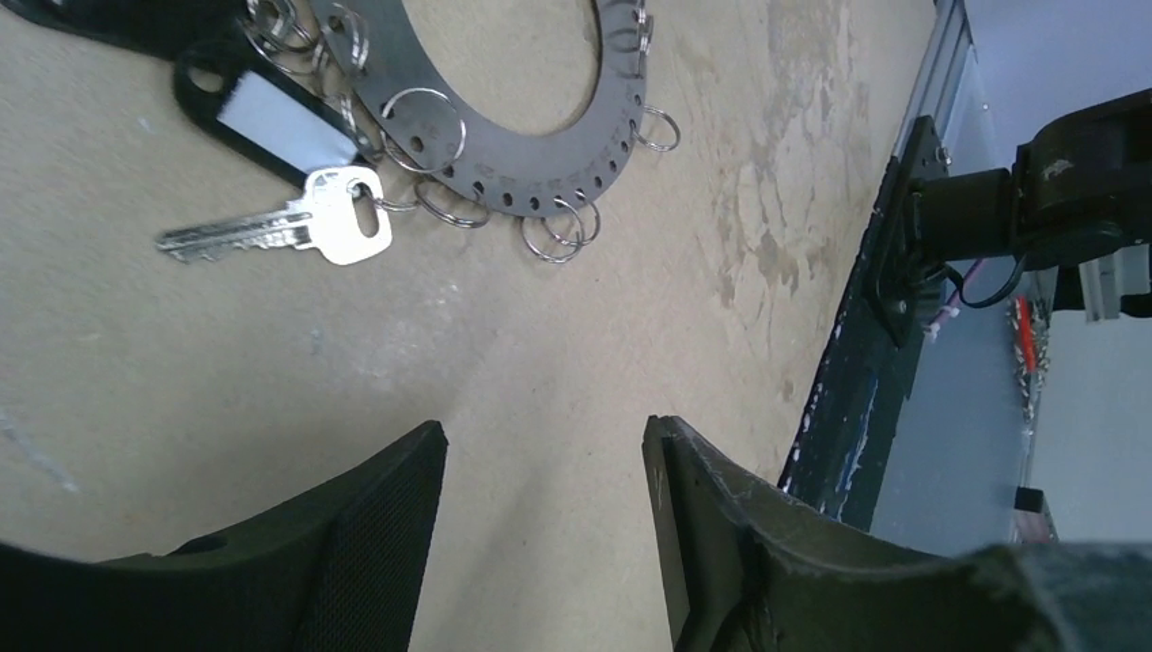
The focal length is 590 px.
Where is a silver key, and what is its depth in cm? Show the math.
Position in the image: (314, 223)
Opposite edges: (157, 239), (385, 210)
Size in pixels = sqrt((385 - 157)^2 + (239 - 210)^2) = 230 px
Physical size ≈ 5.3 cm
Distance = focal length * physical size / size in pixels = 590 * 5.3 / 230 = 13.6 cm
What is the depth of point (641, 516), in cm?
23.8
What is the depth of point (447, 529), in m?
0.176
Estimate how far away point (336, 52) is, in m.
0.151
